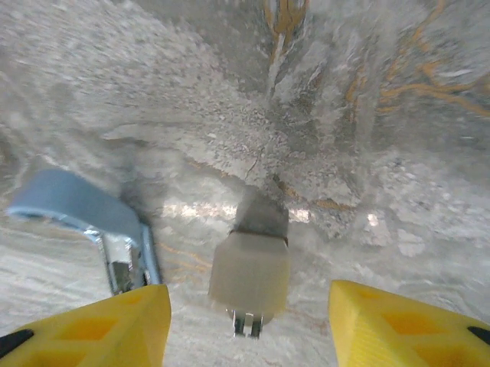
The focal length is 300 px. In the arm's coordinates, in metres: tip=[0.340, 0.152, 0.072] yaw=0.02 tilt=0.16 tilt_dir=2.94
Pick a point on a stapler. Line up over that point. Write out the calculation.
Stapler: pixel (83, 206)
Spot straight below the gripper: (256, 262)
Error right in the image: about -0.057 m
Error up in the image: about 0.024 m
Image right, in the arm's axes = (cos(yaw), sin(yaw)) = (cos(0.02), sin(0.02)) = (1.000, 0.020)
Image up, in the arm's axes = (-sin(yaw), cos(yaw)) = (-0.020, 1.000)
Move = error right * image right + error up * image up = -0.057 * (1.000, 0.020) + 0.024 * (-0.020, 1.000) = (-0.057, 0.023) m
Goal = tip + move = (0.340, 0.152) + (-0.057, 0.023) = (0.283, 0.175) m
Distance to move = sqrt((-0.057)^2 + 0.023^2) = 0.061 m
Lined up already (within 0.02 m)? 0.061 >= 0.02, so no
